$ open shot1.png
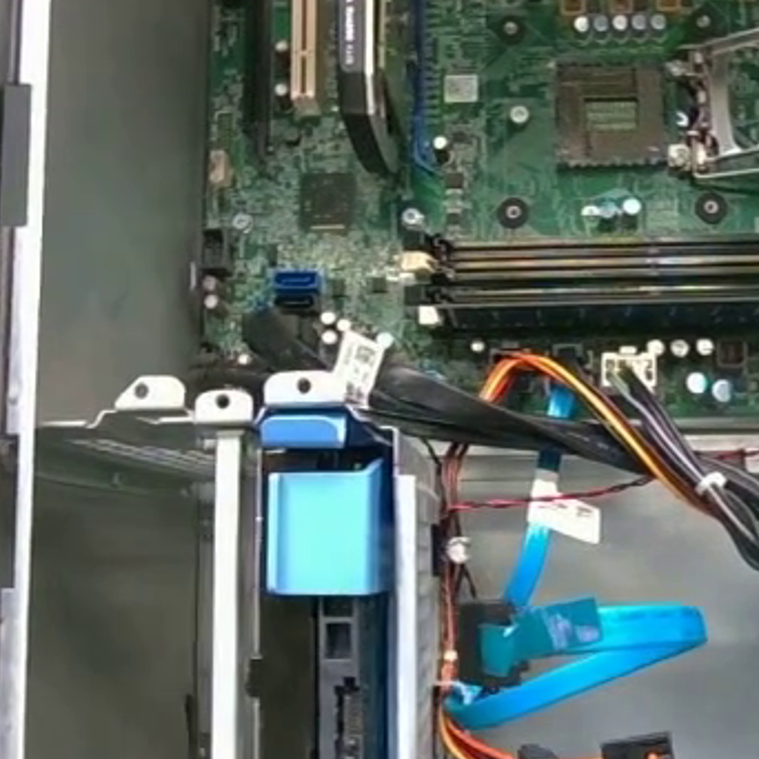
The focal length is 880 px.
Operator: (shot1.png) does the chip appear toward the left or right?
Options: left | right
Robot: right
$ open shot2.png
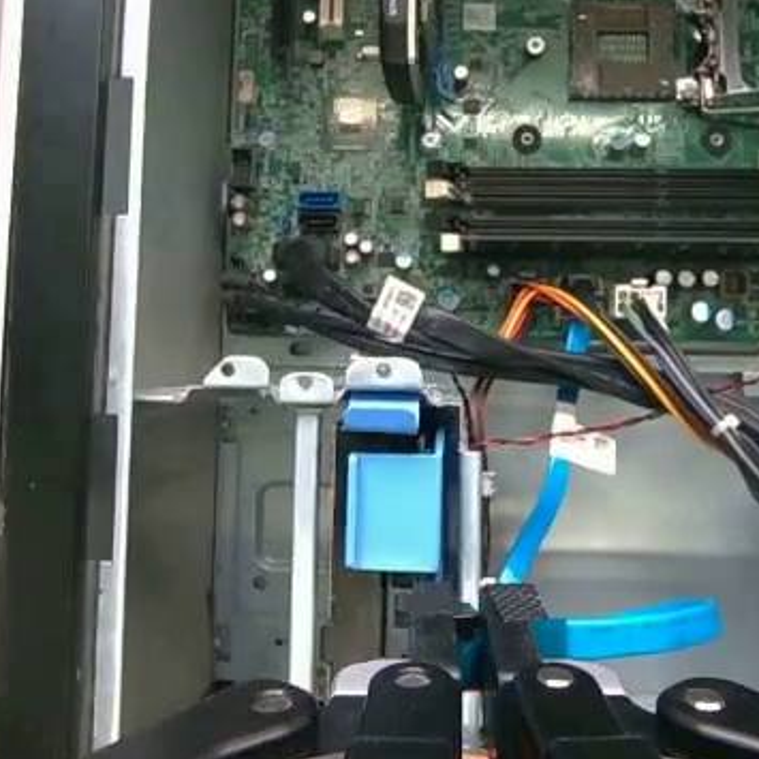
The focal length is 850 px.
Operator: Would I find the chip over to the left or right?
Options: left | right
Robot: right
